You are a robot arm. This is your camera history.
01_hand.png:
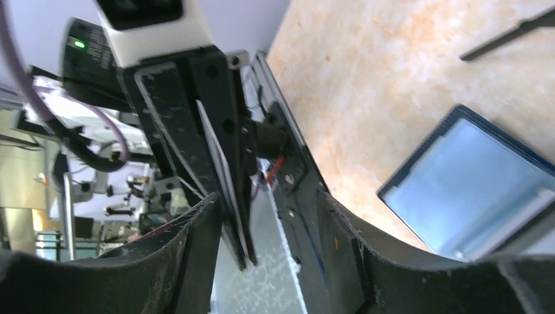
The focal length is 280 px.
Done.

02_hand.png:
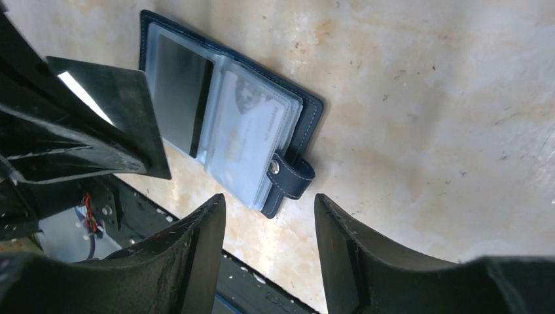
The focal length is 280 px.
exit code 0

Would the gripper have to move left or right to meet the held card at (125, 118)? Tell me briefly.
Left, I think.

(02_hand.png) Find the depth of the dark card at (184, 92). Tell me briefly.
Somewhere near 21.5 centimetres.

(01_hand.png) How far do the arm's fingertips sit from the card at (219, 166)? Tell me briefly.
The fingertips are 3.8 centimetres from the card at (219, 166).

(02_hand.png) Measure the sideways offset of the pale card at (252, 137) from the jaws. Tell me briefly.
Approximately 1.3 centimetres to the left.

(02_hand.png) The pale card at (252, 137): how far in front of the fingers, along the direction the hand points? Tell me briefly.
About 5.6 centimetres.

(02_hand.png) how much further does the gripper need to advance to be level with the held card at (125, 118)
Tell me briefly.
Close to 5.0 centimetres.

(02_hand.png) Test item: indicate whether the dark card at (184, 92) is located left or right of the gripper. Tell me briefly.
Left for the dark card at (184, 92).

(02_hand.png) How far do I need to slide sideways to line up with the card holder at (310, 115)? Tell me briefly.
Maybe 2.4 centimetres to the right.

